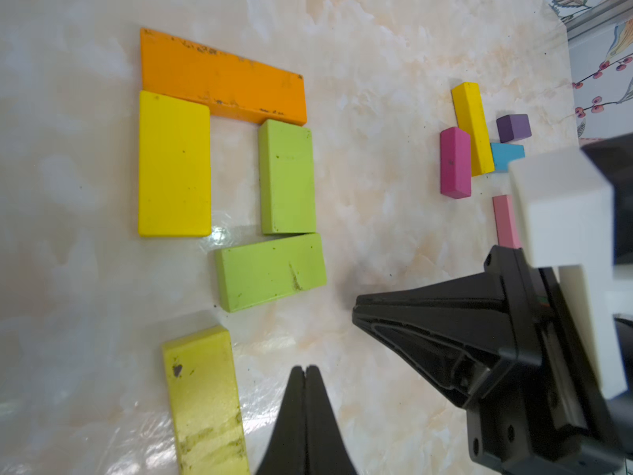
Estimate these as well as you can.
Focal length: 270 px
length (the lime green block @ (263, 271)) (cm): 6.1
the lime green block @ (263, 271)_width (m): 0.029
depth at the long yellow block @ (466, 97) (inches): 10.8
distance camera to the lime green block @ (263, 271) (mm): 141
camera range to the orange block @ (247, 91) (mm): 144
